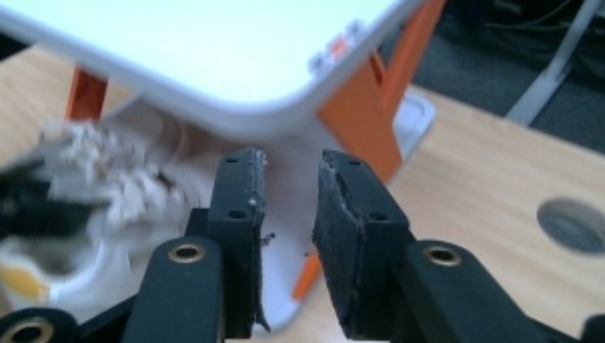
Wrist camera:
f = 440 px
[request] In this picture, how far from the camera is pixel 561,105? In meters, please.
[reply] 1.501 meters
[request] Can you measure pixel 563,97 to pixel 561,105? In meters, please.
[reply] 0.046 meters
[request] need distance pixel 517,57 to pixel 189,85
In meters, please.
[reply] 1.792 meters
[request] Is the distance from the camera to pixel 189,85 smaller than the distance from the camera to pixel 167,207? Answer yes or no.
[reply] Yes
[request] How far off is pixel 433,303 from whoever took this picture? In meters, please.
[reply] 0.063 meters
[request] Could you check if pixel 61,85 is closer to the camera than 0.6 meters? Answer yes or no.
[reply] Yes
